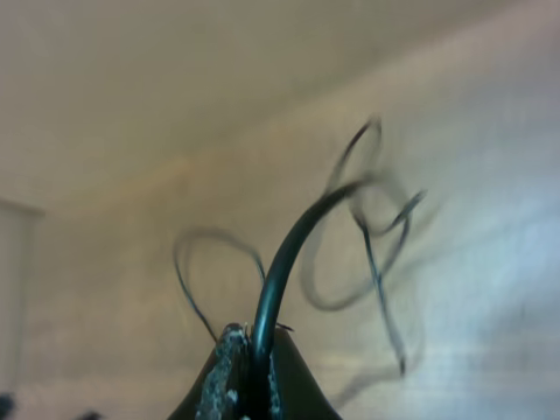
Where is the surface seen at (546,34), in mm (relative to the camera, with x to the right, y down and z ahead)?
(304, -201, 439)

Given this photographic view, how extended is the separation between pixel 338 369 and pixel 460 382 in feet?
0.44

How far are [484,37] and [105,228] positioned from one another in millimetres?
727

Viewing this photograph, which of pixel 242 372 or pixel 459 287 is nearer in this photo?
pixel 242 372

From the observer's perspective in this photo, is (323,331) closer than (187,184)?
Yes

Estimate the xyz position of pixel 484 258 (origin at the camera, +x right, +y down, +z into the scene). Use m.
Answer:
(0.221, 0.052, 0.416)

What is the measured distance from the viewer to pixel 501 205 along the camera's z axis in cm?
42.0

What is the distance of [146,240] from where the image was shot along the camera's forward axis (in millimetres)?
696

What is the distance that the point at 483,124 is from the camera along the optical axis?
45.0 centimetres

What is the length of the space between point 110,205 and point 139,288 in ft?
0.69

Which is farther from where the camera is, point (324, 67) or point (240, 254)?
point (240, 254)

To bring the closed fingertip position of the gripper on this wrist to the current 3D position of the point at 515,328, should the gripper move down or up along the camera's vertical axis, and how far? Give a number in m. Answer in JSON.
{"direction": "down", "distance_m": 0.085}

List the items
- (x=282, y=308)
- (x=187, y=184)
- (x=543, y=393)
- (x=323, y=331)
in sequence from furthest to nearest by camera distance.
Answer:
1. (x=187, y=184)
2. (x=282, y=308)
3. (x=323, y=331)
4. (x=543, y=393)

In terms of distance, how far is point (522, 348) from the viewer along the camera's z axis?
1.248ft

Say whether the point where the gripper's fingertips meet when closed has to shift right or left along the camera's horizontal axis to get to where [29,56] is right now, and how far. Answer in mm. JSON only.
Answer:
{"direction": "left", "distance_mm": 309}

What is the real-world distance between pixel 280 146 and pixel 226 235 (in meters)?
0.16

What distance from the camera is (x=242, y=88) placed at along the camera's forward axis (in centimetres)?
56.2

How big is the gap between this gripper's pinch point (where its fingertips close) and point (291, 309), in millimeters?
433

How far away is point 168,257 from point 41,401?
42.4cm

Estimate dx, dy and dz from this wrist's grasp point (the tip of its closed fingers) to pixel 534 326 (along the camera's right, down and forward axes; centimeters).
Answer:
(25.5, 8.0, 28.5)

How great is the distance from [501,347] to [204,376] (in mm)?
414

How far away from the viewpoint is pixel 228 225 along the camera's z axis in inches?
23.83

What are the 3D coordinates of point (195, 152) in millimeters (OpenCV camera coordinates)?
(-155, -106, 688)

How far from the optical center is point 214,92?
56.2 centimetres

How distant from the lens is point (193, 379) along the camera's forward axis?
22.43 inches

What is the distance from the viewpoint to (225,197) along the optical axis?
0.62 metres

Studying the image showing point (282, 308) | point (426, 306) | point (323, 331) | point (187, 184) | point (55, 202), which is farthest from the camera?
point (55, 202)
